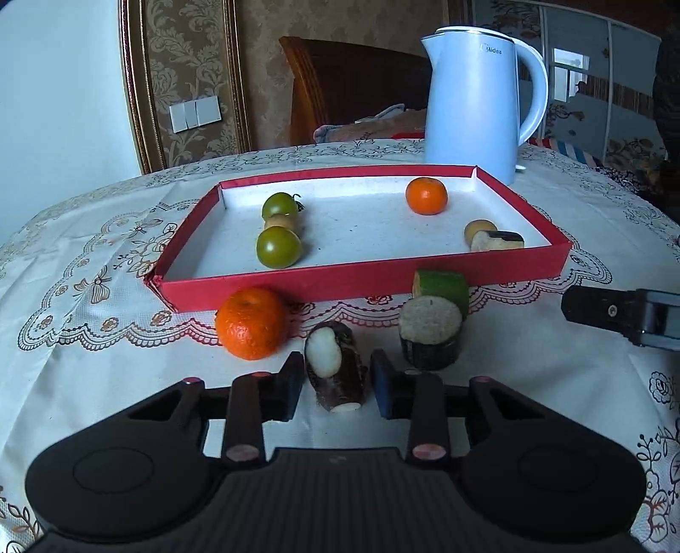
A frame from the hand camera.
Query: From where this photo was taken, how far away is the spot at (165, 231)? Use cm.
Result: It's 33.6 centimetres away.
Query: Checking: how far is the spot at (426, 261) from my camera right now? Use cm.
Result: About 19.8 centimetres.
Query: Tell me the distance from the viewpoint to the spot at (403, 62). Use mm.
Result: The spot at (403, 62) sits about 1555 millimetres away.
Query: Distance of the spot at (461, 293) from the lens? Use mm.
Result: That's 179 millimetres.
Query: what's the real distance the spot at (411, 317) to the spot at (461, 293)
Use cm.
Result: My estimate is 4.0 centimetres.
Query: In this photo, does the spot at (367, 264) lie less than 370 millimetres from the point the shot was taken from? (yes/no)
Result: yes
